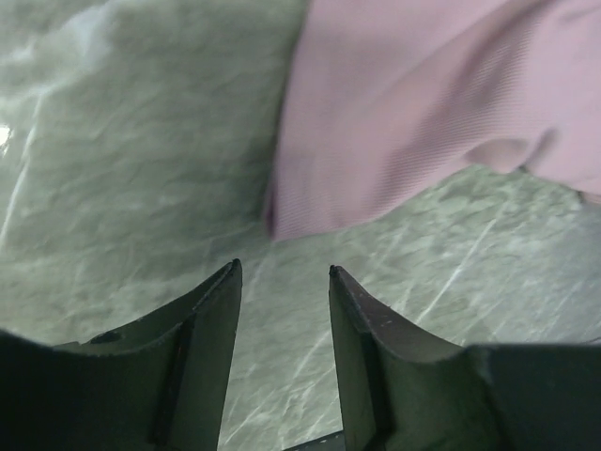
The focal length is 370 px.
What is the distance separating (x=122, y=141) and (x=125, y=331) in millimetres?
78

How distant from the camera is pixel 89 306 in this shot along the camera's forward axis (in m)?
0.154

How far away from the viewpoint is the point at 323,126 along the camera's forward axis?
0.531 ft

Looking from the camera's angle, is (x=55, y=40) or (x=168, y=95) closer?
(x=55, y=40)

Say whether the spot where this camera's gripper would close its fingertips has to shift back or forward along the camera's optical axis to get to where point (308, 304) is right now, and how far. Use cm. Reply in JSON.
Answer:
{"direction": "forward", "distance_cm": 6.5}

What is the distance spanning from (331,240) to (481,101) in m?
0.096

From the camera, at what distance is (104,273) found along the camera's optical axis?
0.491ft

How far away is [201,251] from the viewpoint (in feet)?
0.542

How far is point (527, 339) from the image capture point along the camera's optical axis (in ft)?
1.317

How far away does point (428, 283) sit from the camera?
26.0 centimetres

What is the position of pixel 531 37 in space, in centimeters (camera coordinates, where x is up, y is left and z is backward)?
(8.4, -10.2, -16.0)

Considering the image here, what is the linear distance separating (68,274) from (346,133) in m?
0.130

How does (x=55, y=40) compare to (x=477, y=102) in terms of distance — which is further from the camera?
(x=477, y=102)

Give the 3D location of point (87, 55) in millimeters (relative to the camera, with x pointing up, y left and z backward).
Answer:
(54, 66, -114)

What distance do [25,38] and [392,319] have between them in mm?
129

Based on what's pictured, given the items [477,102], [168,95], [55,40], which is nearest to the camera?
[55,40]

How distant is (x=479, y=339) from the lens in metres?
0.344

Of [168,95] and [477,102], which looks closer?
[168,95]

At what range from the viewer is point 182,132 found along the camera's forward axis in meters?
0.137

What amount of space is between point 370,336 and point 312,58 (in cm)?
11.4

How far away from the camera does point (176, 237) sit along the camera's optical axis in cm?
15.6

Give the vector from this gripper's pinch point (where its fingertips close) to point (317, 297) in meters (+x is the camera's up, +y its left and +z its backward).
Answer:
(-0.023, -0.017, -0.065)

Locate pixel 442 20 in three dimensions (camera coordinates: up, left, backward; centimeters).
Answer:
(9.0, -6.2, -15.7)

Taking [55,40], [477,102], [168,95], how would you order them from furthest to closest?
[477,102] → [168,95] → [55,40]

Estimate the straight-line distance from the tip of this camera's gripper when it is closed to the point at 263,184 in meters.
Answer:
0.041

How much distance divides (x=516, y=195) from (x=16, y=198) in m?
0.284

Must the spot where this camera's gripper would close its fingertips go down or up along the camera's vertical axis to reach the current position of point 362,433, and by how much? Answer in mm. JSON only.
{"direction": "down", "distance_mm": 24}
